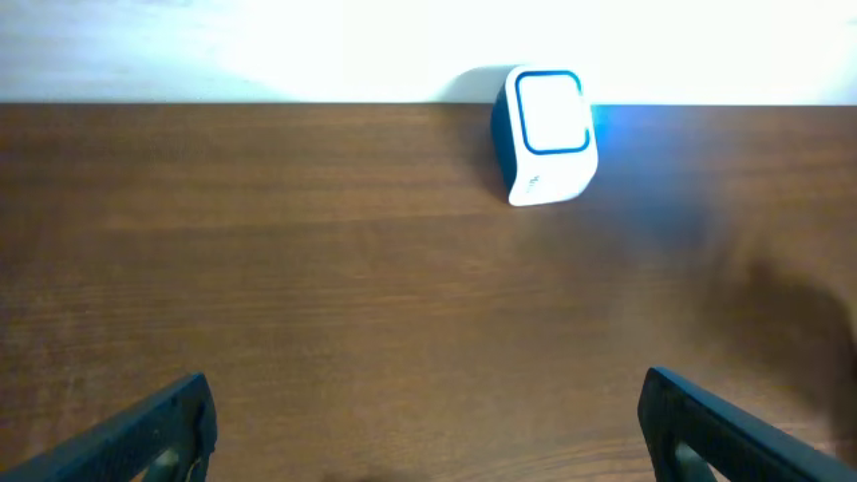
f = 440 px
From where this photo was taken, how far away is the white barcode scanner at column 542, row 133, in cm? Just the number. 44
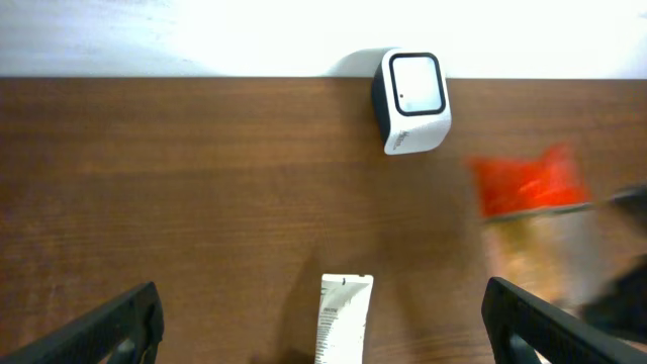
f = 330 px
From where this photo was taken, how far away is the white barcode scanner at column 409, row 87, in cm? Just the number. 44
